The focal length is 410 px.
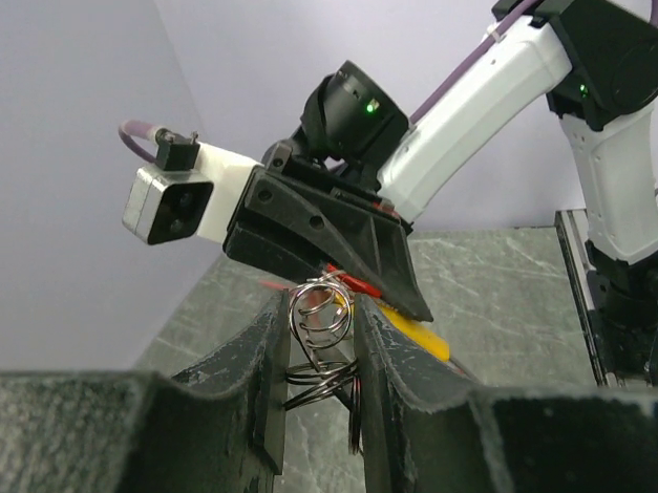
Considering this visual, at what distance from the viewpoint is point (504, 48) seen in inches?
12.55

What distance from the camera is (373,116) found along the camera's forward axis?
30.3 cm

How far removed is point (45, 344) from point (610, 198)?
2.435ft

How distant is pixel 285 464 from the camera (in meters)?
0.51

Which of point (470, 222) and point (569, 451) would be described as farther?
point (470, 222)

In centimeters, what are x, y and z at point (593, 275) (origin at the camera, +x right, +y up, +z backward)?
(41.1, -4.5, -63.1)

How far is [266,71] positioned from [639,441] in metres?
0.85

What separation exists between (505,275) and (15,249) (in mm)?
739

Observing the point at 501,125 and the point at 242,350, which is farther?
the point at 501,125

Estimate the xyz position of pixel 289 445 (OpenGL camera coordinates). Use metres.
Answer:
(-0.052, -0.258, -0.528)

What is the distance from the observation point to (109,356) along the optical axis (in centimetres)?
68.8

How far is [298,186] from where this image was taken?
239 mm

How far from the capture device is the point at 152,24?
30.40 inches

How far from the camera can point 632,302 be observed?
50.5 cm

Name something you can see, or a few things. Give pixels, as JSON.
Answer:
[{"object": "keyring", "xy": [323, 366]}]

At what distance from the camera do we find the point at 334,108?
0.30 m

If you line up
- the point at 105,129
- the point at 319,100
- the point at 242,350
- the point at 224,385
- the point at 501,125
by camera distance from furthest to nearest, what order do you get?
the point at 105,129
the point at 501,125
the point at 319,100
the point at 242,350
the point at 224,385

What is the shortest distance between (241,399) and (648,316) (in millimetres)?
613
